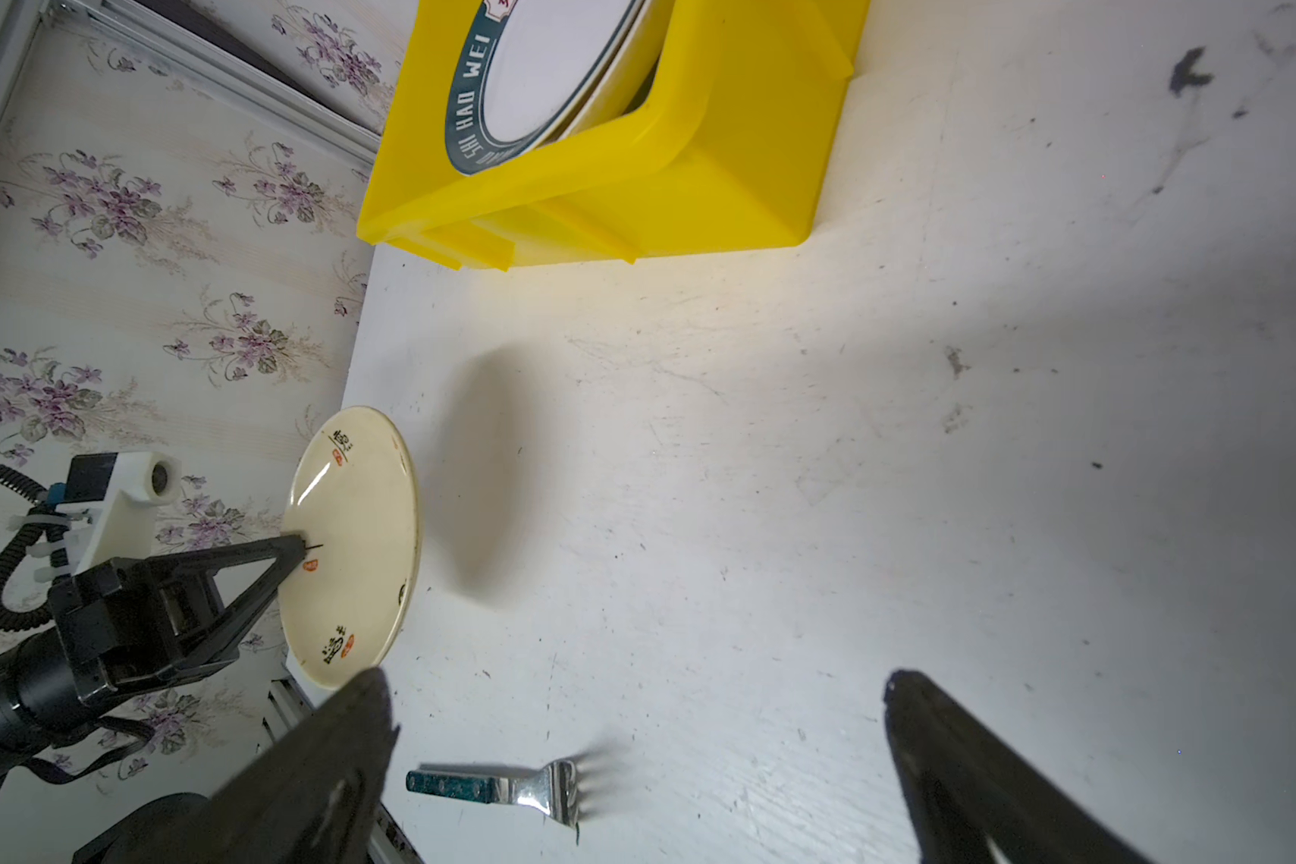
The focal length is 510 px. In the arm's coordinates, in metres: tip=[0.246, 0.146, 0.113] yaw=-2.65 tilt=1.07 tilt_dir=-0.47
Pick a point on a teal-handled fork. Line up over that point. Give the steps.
Teal-handled fork: at (496, 787)
Going straight down, the gripper lands at: (868, 651)
Gap right in the image: about -0.209 m
Gap up in the image: about -0.074 m
Image right, in the arm's axes = (cos(yaw), sin(yaw)) = (cos(-2.65), sin(-2.65)) = (-0.882, -0.472)
Image up, in the arm's axes = (-sin(yaw), cos(yaw)) = (0.472, -0.882)
Move = gap right * image right + gap up * image up = -0.209 * (-0.882, -0.472) + (-0.074) * (0.472, -0.882) = (0.149, 0.164) m
Target = tip + move = (0.246, 0.146) + (0.149, 0.164) = (0.395, 0.310) m
Length of the move = sqrt(0.149^2 + 0.164^2) = 0.222 m
Lined up before moving (within 0.02 m)? 0.222 >= 0.02, so no
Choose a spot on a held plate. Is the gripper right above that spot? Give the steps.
Held plate: at (357, 536)
Going straight down, the gripper lands at: (868, 651)
Gap right in the image: about -0.273 m
Gap up in the image: about 0.050 m
Image right, in the arm's axes = (cos(yaw), sin(yaw)) = (cos(-2.65), sin(-2.65)) = (-0.882, -0.472)
Image up, in the arm's axes = (-sin(yaw), cos(yaw)) = (0.472, -0.882)
Move = gap right * image right + gap up * image up = -0.273 * (-0.882, -0.472) + 0.050 * (0.472, -0.882) = (0.264, 0.085) m
Target = tip + move = (0.246, 0.146) + (0.264, 0.085) = (0.510, 0.231) m
Length of the move = sqrt(0.264^2 + 0.085^2) = 0.277 m
Lined up (within 0.02 m)? 0.277 >= 0.02, so no
